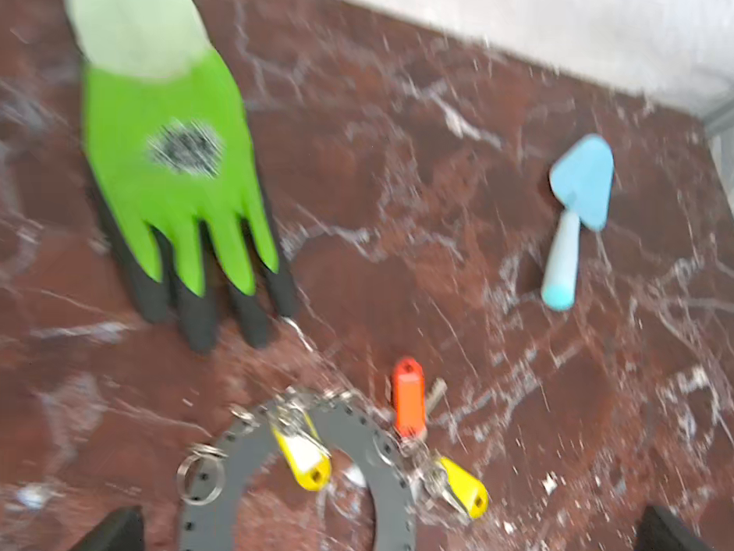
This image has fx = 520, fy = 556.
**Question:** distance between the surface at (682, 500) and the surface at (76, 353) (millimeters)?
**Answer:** 483 mm

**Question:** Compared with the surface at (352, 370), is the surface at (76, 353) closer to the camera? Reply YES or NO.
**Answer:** YES

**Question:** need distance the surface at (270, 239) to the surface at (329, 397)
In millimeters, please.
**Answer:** 102 mm

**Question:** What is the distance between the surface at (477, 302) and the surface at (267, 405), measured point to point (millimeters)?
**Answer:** 185 mm

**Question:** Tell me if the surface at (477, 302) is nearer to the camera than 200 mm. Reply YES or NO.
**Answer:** NO

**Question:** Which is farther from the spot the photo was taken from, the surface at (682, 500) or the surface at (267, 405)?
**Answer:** the surface at (682, 500)

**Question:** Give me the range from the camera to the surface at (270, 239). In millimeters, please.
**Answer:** 333 mm

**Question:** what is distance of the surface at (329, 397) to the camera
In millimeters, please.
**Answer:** 343 mm

